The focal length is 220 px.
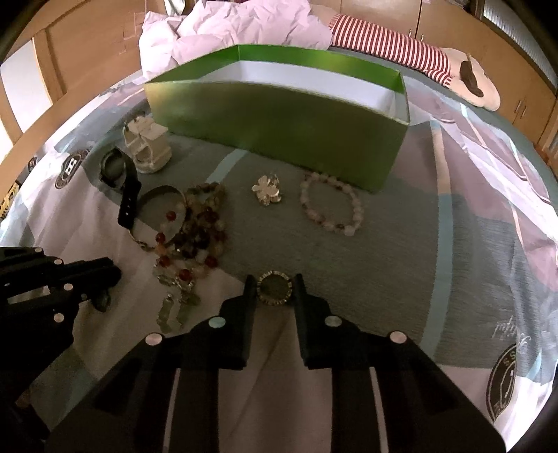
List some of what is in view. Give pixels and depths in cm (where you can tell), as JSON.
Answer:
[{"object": "black watch", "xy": [122, 177]}, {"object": "flower brooch", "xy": [266, 190], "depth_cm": 15.9}, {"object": "white watch", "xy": [148, 146]}, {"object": "open green box", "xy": [279, 128], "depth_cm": 16.1}, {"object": "pale bead bracelet", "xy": [331, 204]}]

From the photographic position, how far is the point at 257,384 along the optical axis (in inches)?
3.79

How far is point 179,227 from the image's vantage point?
0.490ft

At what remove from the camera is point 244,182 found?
0.177 metres

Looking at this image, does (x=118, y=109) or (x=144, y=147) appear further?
(x=118, y=109)

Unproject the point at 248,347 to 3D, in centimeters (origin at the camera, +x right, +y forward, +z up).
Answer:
(-1.0, 7.0, -4.5)

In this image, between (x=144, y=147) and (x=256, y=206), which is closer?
(x=256, y=206)

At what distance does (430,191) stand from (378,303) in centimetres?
13.2

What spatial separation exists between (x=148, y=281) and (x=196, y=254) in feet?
0.138

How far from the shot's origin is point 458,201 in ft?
0.513

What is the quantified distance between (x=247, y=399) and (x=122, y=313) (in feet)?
0.333

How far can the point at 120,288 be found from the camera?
0.124 metres

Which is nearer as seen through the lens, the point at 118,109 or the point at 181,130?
the point at 181,130

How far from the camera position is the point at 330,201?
0.540 feet

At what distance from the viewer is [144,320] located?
0.113 m

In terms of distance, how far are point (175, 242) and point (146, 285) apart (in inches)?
1.51

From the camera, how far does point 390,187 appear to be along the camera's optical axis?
17.4 centimetres

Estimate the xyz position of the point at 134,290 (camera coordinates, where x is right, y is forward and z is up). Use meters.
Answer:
(-0.101, 0.124, -0.045)
